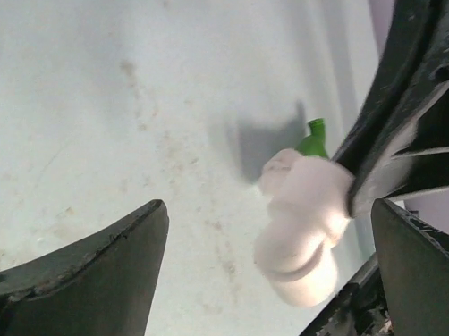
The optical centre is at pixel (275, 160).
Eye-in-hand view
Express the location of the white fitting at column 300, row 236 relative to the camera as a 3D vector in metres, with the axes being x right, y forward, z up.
[0.010, 0.165, -0.032]
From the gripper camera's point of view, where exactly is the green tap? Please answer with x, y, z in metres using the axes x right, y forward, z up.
[0.038, 0.417, 0.015]
